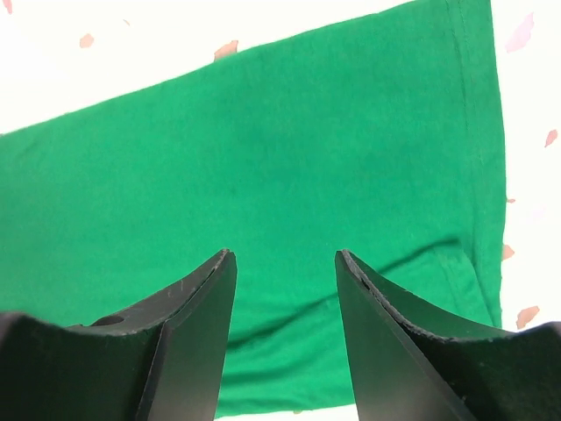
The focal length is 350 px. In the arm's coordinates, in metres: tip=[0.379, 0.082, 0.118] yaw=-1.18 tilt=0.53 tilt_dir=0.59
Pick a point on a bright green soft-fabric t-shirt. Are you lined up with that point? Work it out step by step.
Bright green soft-fabric t-shirt: at (351, 135)
Spot straight below the gripper: (303, 189)
Offset right in the image: about 0.031 m
Offset up in the image: about 0.039 m
Image right, in the arm's axes = (cos(yaw), sin(yaw)) = (cos(-1.18), sin(-1.18)) = (0.381, -0.925)
Image up, in the arm's axes = (-sin(yaw), cos(yaw)) = (0.925, 0.381)
Move = offset right * image right + offset up * image up = 0.031 * (0.381, -0.925) + 0.039 * (0.925, 0.381) = (0.048, -0.014) m
Goal = tip + move = (0.379, 0.082) + (0.048, -0.014) = (0.427, 0.068) m
Distance to move = sqrt(0.048^2 + (-0.014)^2) = 0.050 m
Lined up (within 0.02 m)? 0.050 >= 0.02, so no
